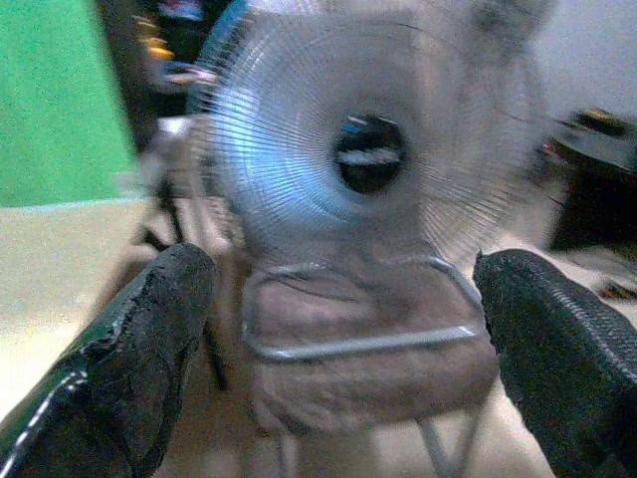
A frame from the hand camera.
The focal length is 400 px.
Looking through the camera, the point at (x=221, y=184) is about 50.8 centimetres away.
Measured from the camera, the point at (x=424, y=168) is 47.3 centimetres away.
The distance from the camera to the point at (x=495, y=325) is 9.2 centimetres.
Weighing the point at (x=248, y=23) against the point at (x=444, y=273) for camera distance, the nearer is the point at (x=248, y=23).
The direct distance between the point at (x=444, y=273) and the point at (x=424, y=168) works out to 32.6 centimetres.
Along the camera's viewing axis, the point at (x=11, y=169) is 44.2 centimetres out.
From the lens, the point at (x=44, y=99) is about 40.5 centimetres away.
